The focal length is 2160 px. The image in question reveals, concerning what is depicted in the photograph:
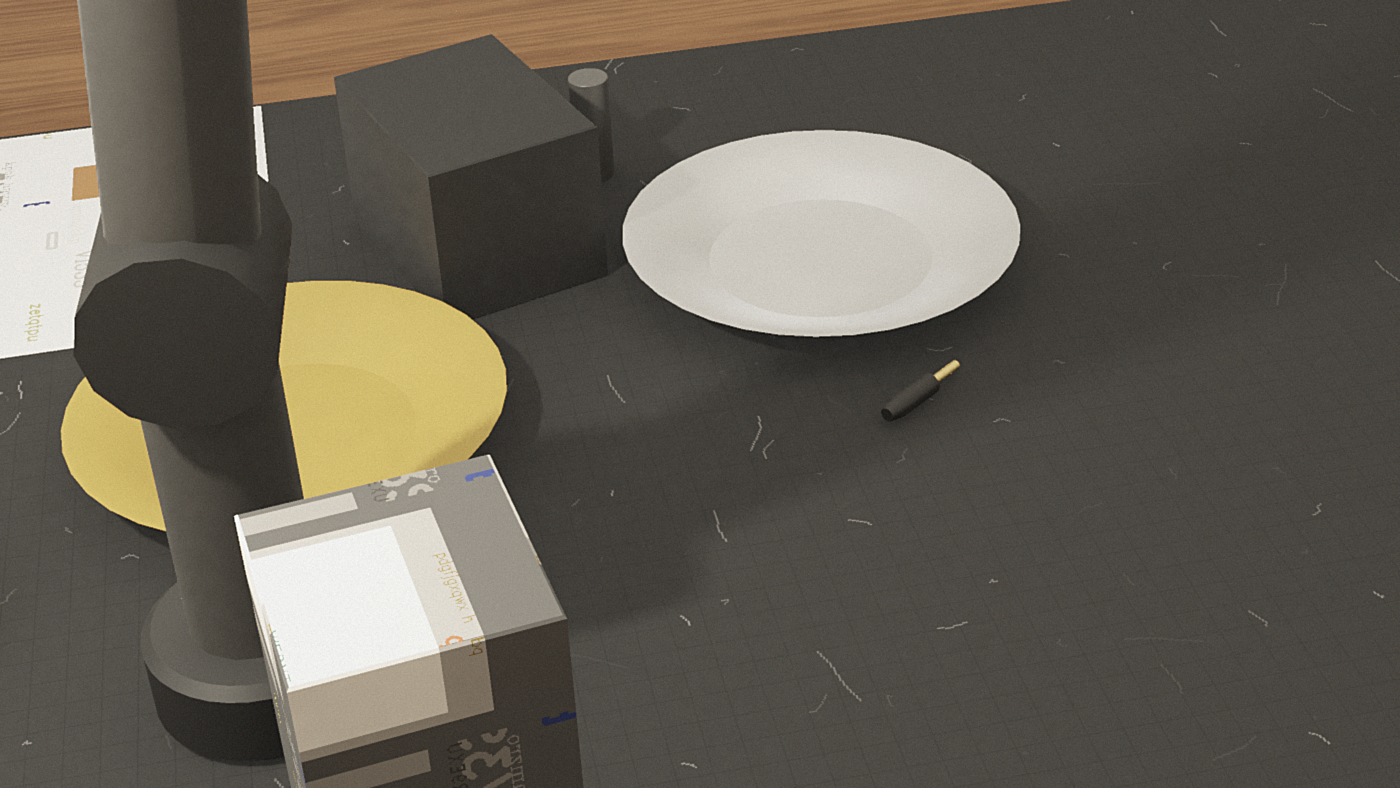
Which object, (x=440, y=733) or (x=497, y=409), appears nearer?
(x=440, y=733)

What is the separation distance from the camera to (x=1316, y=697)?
75.1 centimetres

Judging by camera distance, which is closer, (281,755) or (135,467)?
(281,755)

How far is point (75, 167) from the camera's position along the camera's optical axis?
1096 millimetres

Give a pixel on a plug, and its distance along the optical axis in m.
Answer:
(916, 393), 0.894 m

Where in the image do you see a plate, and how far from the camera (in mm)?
(821, 233), 1009 mm

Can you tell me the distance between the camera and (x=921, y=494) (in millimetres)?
853

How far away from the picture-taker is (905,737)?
0.74 metres

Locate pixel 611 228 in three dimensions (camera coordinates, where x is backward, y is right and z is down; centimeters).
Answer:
(-102.8, -4.2, -7.9)

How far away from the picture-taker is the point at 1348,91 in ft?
3.64

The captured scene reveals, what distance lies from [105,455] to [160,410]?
220 millimetres

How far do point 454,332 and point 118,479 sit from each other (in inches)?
6.12

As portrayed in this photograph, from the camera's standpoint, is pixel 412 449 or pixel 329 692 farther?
pixel 412 449

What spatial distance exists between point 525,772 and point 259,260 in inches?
7.60

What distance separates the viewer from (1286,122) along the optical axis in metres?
1.09

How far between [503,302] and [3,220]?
26.9 cm

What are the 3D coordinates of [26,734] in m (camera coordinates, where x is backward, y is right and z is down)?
(-0.761, -0.237, 0.120)

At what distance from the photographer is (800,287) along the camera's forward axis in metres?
0.97

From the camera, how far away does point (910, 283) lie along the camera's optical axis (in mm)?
971
